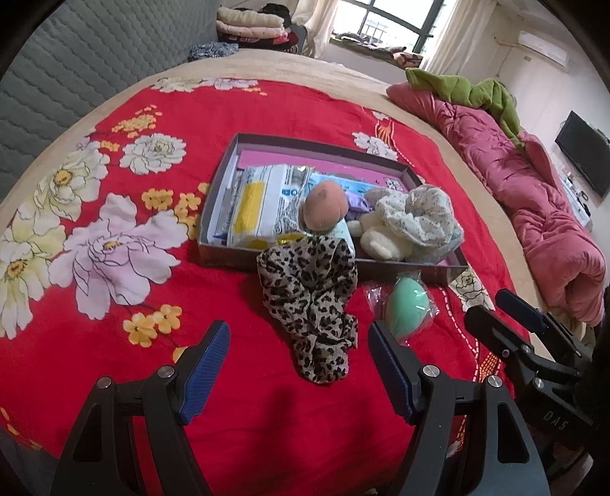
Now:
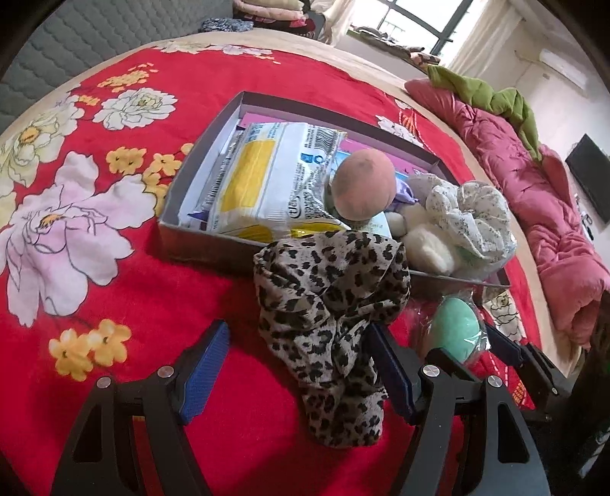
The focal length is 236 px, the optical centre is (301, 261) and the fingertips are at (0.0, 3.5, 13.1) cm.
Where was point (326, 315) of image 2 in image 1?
[301, 289]
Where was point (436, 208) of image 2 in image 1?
[381, 214]
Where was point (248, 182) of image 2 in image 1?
[249, 213]
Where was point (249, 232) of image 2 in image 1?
[253, 244]
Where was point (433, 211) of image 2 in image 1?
[380, 216]
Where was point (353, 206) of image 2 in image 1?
[315, 222]
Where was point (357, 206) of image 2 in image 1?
[318, 222]
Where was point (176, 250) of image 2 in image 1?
[209, 259]
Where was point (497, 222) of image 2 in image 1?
[437, 216]
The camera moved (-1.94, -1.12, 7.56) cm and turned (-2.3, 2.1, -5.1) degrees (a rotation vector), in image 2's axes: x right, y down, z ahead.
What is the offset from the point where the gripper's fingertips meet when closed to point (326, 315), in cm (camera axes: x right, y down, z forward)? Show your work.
Match in image 1: (301, 289)
Lens distortion: small
Corrected for the turn = (301, 289) rotated by (2.3, -2.1, 5.1) degrees = (290, 279)
Shift in x = 290 - 326 = -36 px
Pixels from centre = 290 - 301 = -11 px
Depth = (focal length * move right - pixels from centre * move ahead) / shift = (236 * (-1.94) - (-11) * 7.56) / (-36) = (-457.84 - (-83.16)) / (-36) = -374.68 / (-36) = 10.4 cm
Right of the camera = (x - centre x) * depth / focal length = (326 - 301) * 10.4 / 236 = 1.1 cm
Down from the camera = (y - centre y) * depth / focal length = (315 - 261) * 10.4 / 236 = 2.4 cm
From the fingertips = (right, down, depth) - fingertips = (1.1, 2.4, 10.4) - (0.0, 3.5, 13.1) = (1.1, -1.1, -2.7) cm
Would closing now pinch that exact spot? maybe
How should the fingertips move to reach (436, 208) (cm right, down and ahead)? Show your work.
Match in image 1: (381, 214)
Lens distortion: too large to triangulate
Depth by eye: about 13.7 cm
Right of the camera: about 9.1 cm
Down from the camera: about -3.6 cm
From the fingertips = (right, down, depth) - fingertips = (9.1, -3.6, 13.7) - (0.0, 3.5, 13.1) = (9.1, -7.1, 0.6) cm
Would closing now pinch that exact spot? no
